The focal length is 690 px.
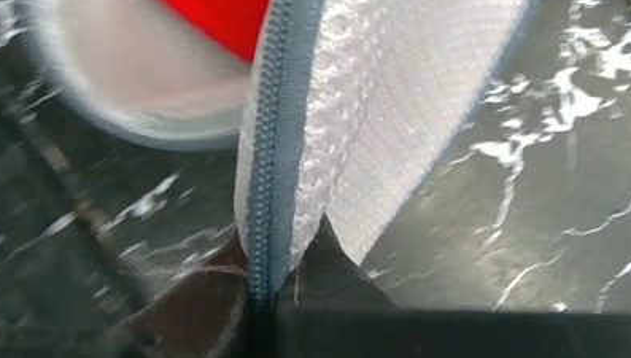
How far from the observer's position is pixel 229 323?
0.080m

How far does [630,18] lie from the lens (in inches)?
14.68

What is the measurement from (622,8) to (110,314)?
0.323 m

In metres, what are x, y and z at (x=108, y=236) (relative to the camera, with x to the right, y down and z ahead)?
(-0.110, 0.030, 0.369)

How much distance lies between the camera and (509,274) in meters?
0.362

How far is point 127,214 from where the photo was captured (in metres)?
0.370

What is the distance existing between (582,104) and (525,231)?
7.6 cm

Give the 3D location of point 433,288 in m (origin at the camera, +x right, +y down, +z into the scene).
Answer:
(0.061, 0.056, 0.363)

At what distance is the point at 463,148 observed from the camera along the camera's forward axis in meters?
0.368

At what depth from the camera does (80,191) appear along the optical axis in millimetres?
372

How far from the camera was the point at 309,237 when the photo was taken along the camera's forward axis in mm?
110

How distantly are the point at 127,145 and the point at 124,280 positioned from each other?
0.072 m

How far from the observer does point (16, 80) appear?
0.378 m

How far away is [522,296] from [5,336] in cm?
35.4

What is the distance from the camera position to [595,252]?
1.190 ft

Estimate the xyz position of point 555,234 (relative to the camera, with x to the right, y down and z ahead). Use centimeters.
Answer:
(12.6, 2.9, 36.4)
